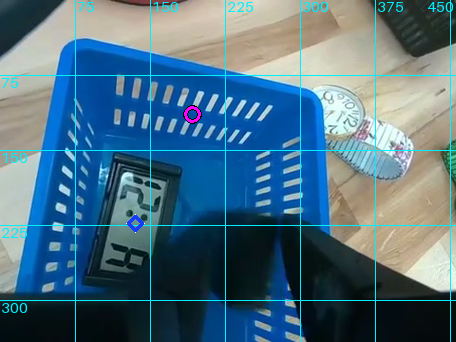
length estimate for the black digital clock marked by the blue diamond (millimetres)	55
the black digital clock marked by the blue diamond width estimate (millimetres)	32
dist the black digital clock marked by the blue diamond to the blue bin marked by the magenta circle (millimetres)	59
